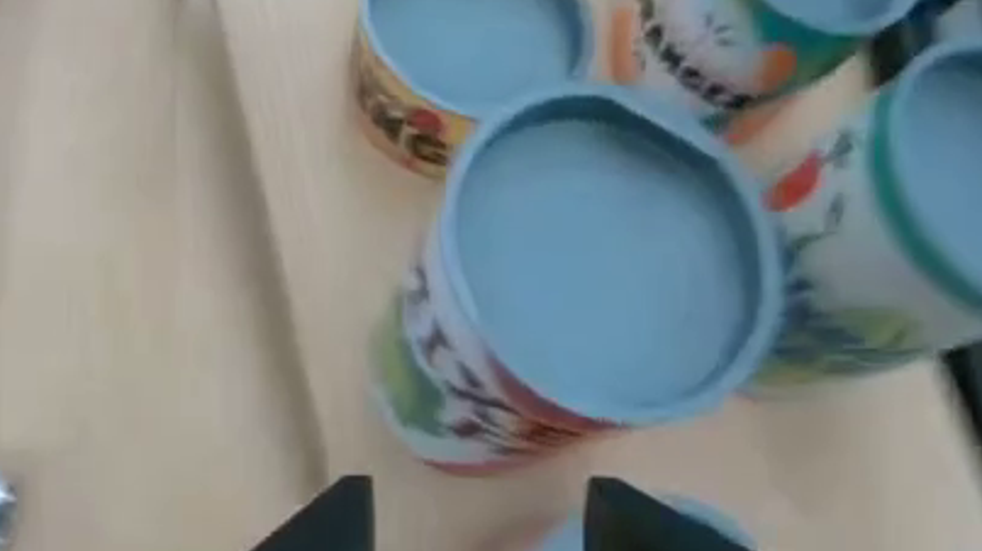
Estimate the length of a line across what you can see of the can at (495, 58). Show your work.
Real size ≈ 6.3 cm
Opposite edges: (352, 58), (590, 58)
Size in the image = 590 - 352 = 238 px
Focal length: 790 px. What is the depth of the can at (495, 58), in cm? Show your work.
Depth = focal length × real size / size in the image = 790 × 6.3 / 238 = 20.9 cm
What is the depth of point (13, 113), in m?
0.25
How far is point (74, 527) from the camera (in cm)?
22.8
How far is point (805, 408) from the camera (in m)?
0.23
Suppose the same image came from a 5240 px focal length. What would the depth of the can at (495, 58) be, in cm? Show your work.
Depth = focal length × real size / size in the image = 5240 × 6.3 / 238 = 138.7 cm
